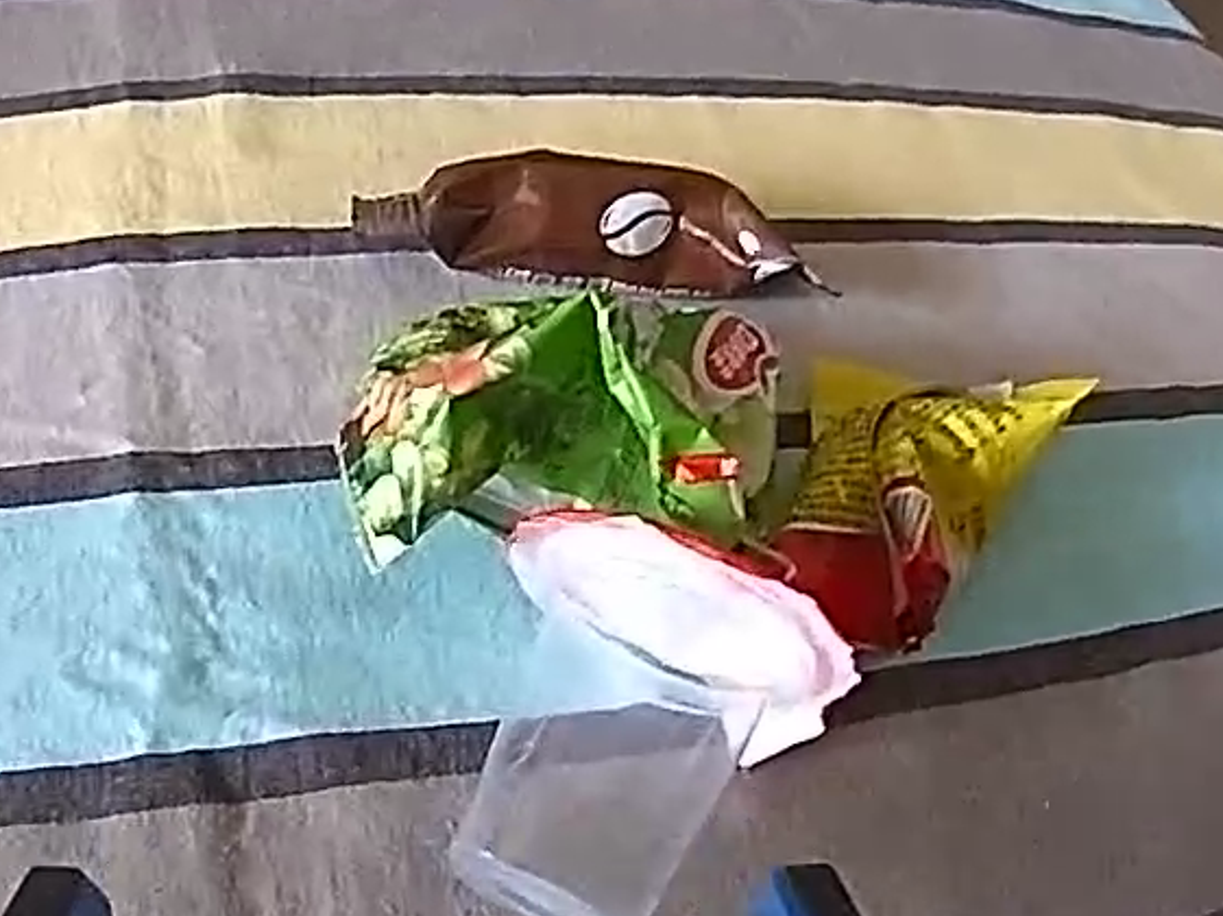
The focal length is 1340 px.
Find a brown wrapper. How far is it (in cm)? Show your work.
Position in the image: (546, 212)
Endpoints: (380, 196), (785, 242)
Apparent size = √((785 − 380)² + (242 − 196)²) = 408 px
Real size ≈ 7.4 cm
Depth = focal length × real size / apparent size = 1340 × 7.4 / 408 = 24.3 cm
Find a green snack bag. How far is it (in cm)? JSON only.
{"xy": [522, 400], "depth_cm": 16.9}
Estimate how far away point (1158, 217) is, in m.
0.284
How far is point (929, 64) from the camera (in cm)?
31.2
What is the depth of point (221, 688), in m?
0.178
